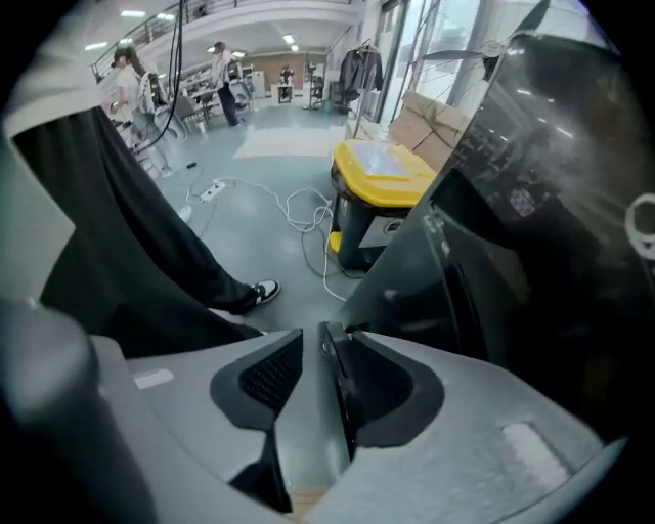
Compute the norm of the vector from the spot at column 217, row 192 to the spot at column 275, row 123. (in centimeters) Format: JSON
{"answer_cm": 187.5}
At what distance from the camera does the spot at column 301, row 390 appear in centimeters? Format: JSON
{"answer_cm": 54.8}
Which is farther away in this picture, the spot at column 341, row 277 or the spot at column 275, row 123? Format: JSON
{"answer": "spot at column 275, row 123"}
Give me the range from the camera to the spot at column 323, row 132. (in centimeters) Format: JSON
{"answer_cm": 184.7}
